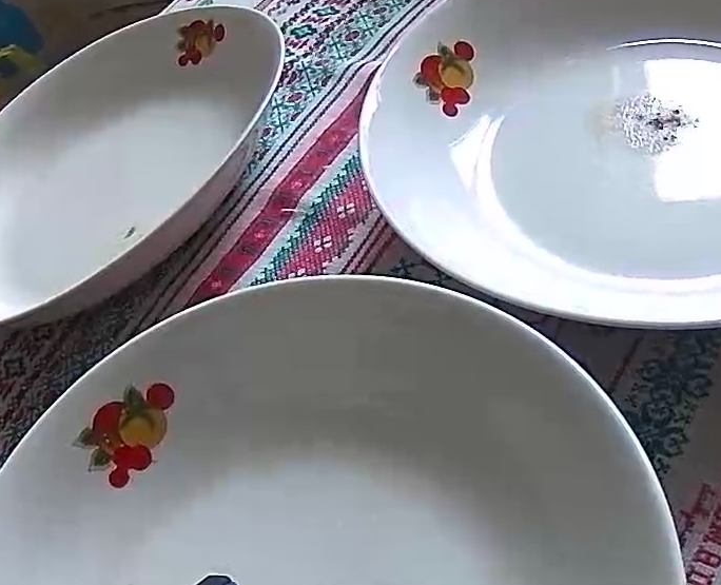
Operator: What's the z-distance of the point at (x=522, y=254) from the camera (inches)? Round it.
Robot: 9
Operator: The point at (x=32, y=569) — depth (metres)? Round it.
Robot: 0.18
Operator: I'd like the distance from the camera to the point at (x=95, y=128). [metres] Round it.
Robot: 0.36
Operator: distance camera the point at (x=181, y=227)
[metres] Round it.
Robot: 0.25
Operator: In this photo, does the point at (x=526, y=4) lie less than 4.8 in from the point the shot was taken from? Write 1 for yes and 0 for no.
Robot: 0
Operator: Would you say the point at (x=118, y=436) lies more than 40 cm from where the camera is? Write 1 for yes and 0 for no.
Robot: 0
